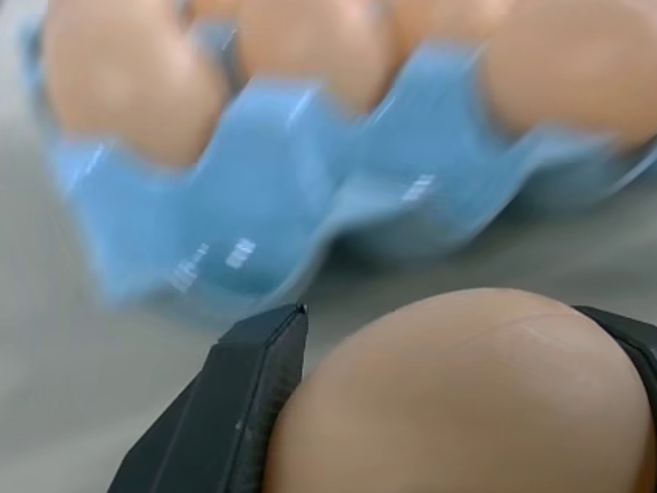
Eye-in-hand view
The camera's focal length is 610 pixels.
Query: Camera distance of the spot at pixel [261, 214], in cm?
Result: 13.7 cm
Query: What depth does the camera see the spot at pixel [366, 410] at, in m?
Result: 0.066 m
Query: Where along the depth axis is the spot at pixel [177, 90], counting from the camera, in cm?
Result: 15.1 cm
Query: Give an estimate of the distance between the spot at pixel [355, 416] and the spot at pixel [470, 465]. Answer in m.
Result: 0.013 m
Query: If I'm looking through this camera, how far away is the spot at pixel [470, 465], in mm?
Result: 60 mm
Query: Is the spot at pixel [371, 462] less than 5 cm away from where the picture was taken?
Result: no
